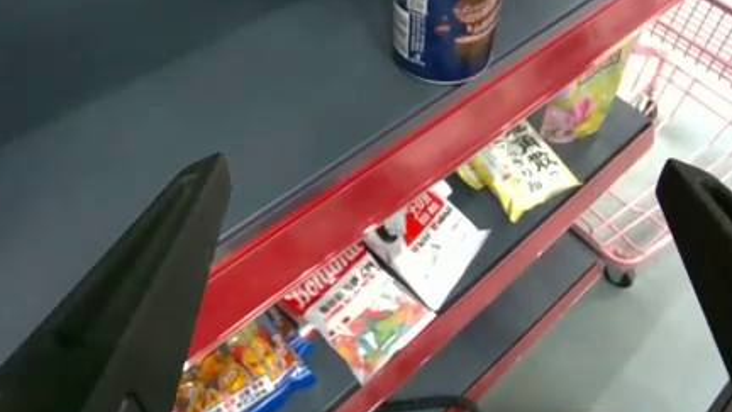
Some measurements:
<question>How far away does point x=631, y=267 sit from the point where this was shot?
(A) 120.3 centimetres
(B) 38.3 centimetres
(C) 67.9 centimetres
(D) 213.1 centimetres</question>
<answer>A</answer>
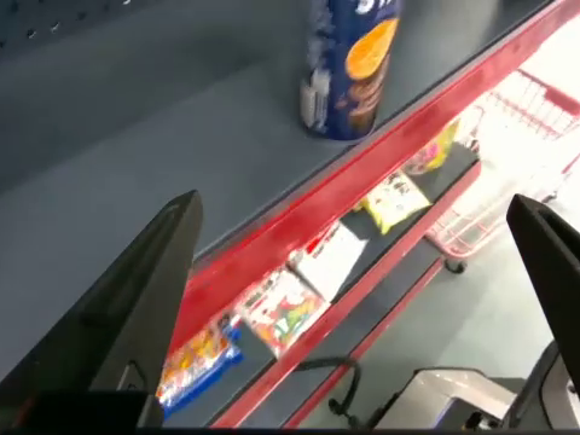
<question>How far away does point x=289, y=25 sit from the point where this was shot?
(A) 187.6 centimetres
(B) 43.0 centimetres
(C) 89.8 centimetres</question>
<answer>B</answer>
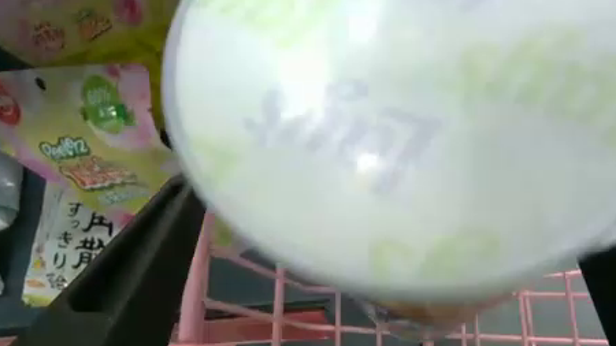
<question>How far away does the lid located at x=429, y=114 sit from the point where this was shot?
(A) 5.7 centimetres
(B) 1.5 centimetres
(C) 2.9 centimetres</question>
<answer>A</answer>
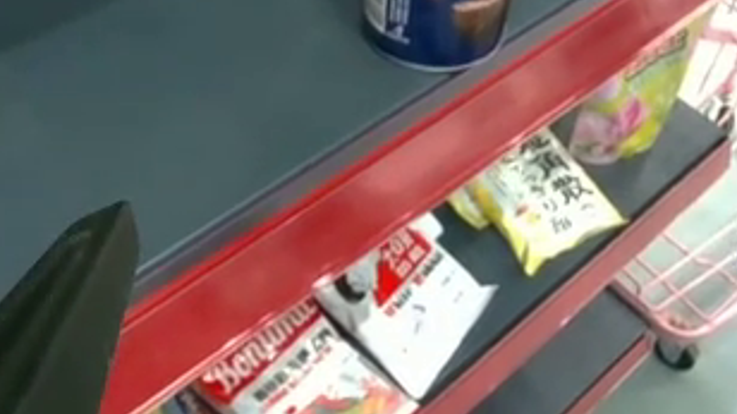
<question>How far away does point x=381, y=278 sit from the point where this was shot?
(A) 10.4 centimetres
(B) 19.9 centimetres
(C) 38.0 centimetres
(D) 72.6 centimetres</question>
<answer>D</answer>
